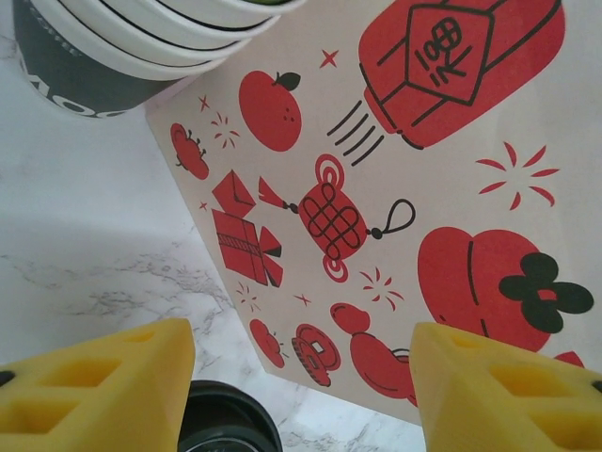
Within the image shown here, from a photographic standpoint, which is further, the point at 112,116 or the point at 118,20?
the point at 112,116

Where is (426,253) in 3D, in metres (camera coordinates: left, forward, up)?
(-0.050, 0.145, -0.012)

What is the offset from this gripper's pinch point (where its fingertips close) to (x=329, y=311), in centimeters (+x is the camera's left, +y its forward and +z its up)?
(-1.6, 10.8, -1.8)

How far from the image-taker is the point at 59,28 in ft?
0.423

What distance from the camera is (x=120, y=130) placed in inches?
9.06

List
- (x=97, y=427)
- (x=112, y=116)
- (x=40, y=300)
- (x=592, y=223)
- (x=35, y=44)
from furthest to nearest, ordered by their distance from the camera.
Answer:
(x=112, y=116) > (x=40, y=300) > (x=35, y=44) > (x=592, y=223) > (x=97, y=427)

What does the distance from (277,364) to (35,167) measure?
199mm

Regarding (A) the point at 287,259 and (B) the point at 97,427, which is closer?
(B) the point at 97,427

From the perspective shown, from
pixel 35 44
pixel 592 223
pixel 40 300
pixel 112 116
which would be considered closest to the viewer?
pixel 592 223

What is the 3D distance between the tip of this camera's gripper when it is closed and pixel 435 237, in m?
0.072

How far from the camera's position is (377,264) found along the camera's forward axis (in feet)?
0.540

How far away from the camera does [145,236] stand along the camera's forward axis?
0.773 ft

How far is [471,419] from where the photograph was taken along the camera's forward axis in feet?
0.206

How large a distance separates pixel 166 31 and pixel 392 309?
14.3 cm

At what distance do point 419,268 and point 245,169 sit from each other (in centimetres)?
10.5

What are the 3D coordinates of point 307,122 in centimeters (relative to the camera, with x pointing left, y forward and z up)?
(-0.3, 15.9, 4.4)

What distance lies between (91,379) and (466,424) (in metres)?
0.071

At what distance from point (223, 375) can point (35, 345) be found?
120 millimetres

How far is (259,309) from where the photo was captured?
25.4cm

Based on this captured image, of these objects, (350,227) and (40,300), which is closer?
(350,227)

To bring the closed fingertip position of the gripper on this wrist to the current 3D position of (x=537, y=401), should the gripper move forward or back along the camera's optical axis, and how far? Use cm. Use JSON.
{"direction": "back", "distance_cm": 3.7}

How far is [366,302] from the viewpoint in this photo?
18.0 centimetres

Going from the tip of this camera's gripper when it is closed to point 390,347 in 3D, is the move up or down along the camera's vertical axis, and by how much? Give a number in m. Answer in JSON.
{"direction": "down", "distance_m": 0.031}

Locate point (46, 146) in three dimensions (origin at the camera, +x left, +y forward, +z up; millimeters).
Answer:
(141, 203, 43)

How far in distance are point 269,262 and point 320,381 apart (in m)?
0.090

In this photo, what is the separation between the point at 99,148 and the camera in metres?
0.221

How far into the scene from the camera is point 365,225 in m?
0.160
